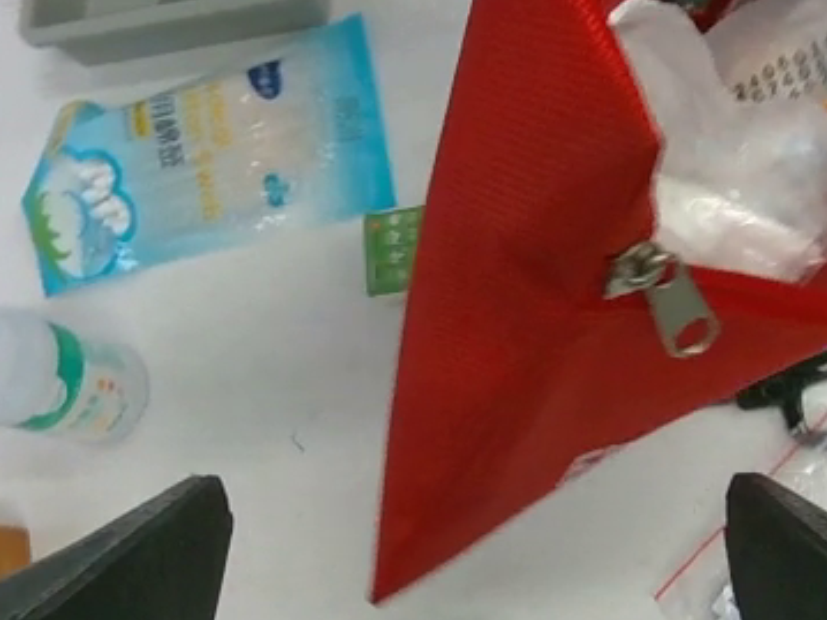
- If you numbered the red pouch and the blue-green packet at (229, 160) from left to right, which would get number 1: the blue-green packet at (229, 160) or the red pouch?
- The blue-green packet
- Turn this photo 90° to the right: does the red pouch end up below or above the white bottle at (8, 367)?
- Below
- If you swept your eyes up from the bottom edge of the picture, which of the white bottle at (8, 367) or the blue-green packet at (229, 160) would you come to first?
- The white bottle
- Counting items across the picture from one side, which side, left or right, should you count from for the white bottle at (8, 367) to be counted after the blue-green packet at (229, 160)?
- Right
